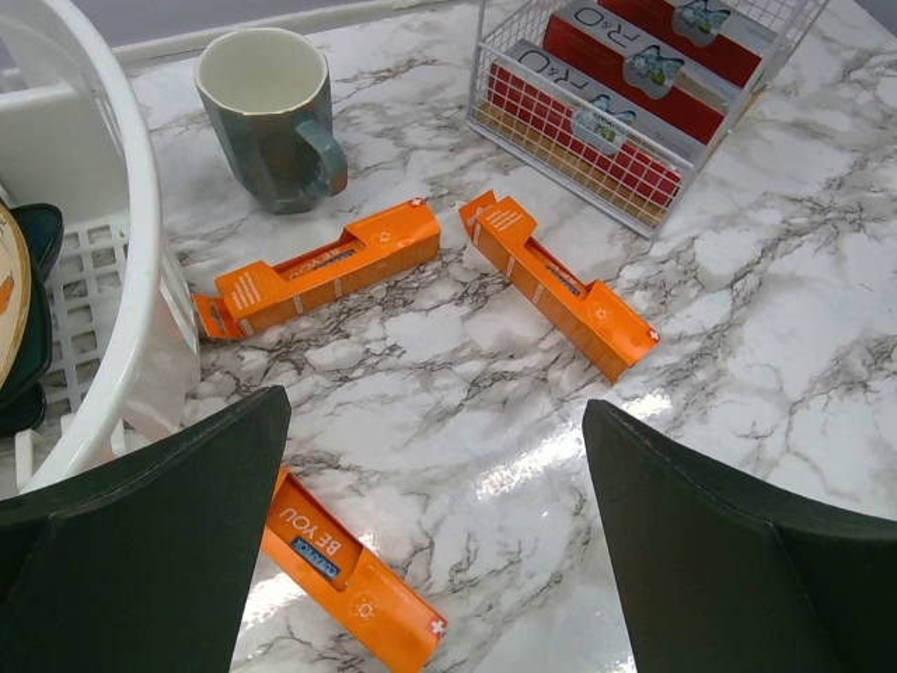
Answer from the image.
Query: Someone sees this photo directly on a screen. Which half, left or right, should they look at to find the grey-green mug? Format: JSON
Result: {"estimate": "left"}
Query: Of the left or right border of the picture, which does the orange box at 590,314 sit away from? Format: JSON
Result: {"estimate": "left"}
